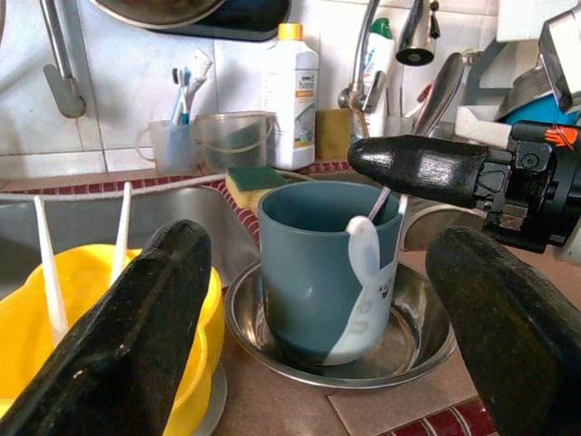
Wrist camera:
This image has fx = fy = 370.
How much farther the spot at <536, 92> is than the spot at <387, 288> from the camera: 18 inches.
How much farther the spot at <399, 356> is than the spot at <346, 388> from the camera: 2 inches.
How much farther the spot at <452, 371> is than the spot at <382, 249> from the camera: 1 inch.
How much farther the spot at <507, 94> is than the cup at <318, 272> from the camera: 22 inches.
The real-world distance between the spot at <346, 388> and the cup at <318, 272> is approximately 2 inches.
